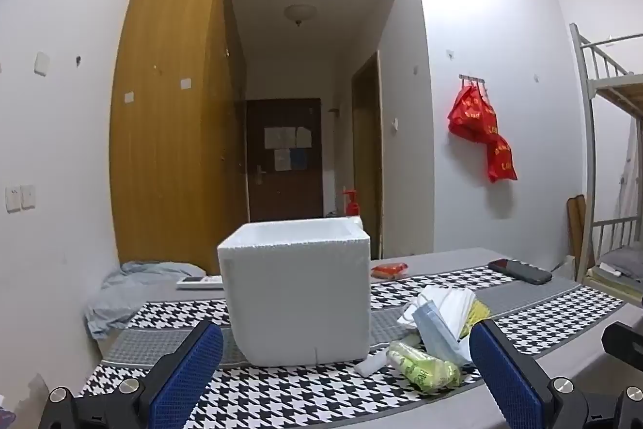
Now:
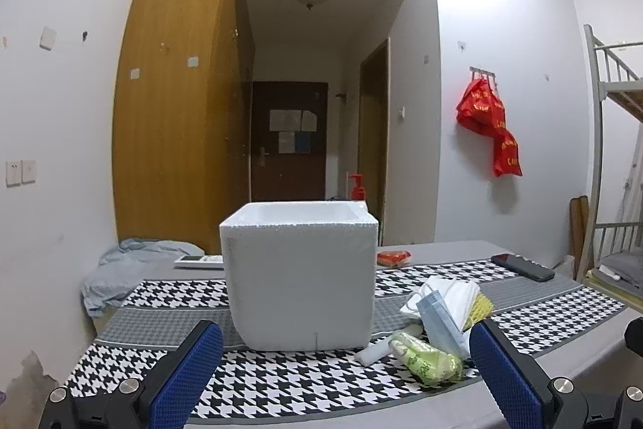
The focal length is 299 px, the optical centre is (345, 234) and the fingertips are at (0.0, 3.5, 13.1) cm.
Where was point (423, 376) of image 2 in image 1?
[421, 384]
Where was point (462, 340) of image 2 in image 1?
[459, 347]
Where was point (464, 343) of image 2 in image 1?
[462, 349]
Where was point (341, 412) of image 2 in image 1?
[342, 422]
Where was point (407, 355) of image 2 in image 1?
[404, 364]
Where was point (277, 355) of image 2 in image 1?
[279, 370]
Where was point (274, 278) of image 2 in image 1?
[273, 296]
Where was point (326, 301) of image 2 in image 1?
[323, 316]
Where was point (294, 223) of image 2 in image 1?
[288, 242]
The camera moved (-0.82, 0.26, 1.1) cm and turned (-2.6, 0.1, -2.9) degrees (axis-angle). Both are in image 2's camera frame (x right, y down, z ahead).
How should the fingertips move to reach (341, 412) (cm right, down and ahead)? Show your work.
Match in image 1: (342, 422)
Lens distortion: too large to triangulate
Depth by eye ≈ 23.6 cm
Right of the camera ≈ -0.4 cm
Down from the camera ≈ 16.1 cm
From the fingertips = (right, down, depth) − fingertips = (-0.4, 16.1, 23.6) − (0.0, 3.5, 13.1) = (-0.4, 12.6, 10.5) cm
Would the fingertips close on that exact spot? no
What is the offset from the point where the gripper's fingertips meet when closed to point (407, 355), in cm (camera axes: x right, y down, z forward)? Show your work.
Match in image 1: (404, 364)
Lens distortion: small
Corrected for the turn = (404, 364) rotated by (2.6, -0.1, 2.9) degrees = (396, 351)
Parallax in x = 396 − 407 = -11 px
Pixels from centre = 396 − 345 = 51 px
Depth = (focal length × move right − pixels from centre × move ahead) / parallax = (299 × (-0.82) − 51 × 1.1) / (-11) = (-245.18 − 56.1) / (-11) = -301.28 / (-11) = 27.4 cm
Right of the camera ≈ 6.1 cm
Down from the camera ≈ 11.9 cm
From the fingertips = (right, down, depth) − fingertips = (6.1, 11.9, 27.4) − (0.0, 3.5, 13.1) = (6.1, 8.4, 14.3) cm
Would the fingertips close on that exact spot? no
